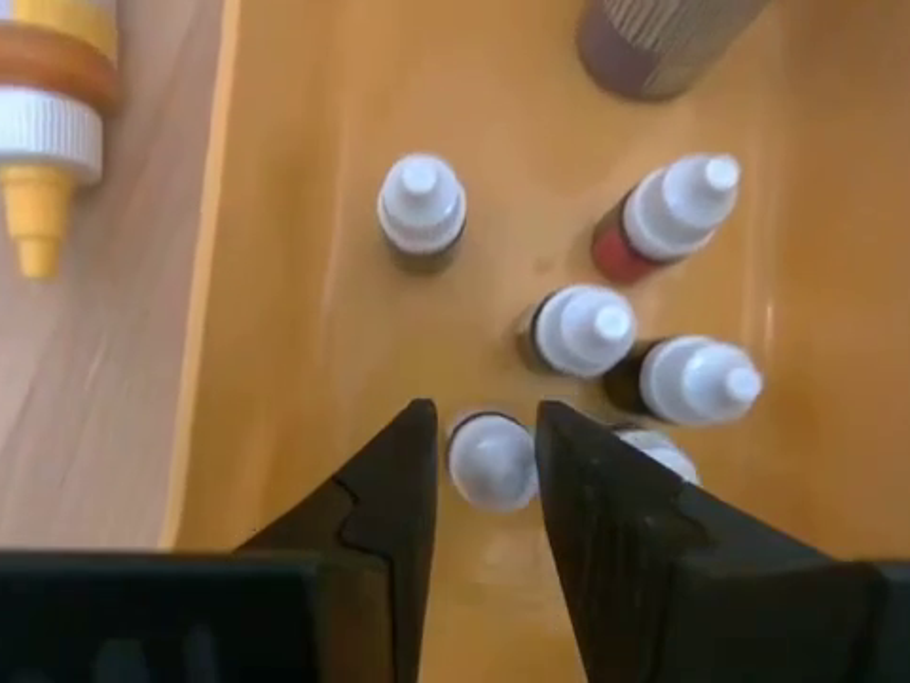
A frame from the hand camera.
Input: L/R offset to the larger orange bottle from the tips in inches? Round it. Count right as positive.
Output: -4
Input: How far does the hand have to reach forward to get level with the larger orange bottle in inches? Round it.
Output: 2
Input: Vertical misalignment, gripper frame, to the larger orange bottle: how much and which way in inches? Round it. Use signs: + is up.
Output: +3
